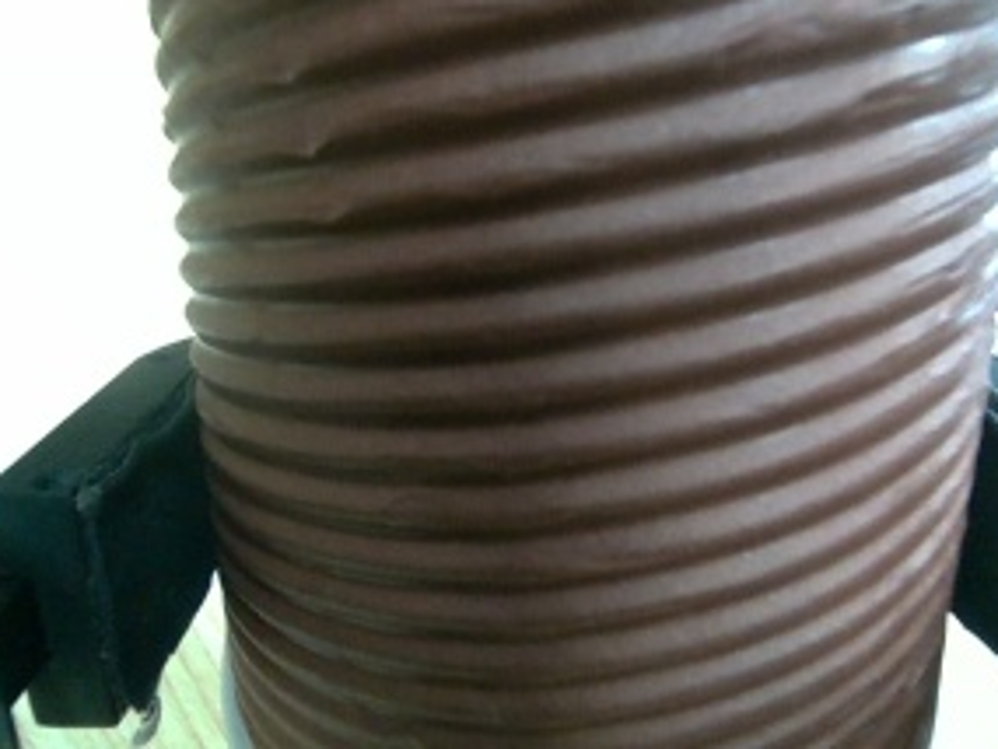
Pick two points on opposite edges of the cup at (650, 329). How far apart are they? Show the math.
True span ≈ 6.3 cm
Endpoints: (194, 329), (989, 329)
Apparent span = 989 − 194 = 795 px
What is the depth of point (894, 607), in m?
0.06
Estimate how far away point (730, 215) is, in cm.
4.7
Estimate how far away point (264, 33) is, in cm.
5.0
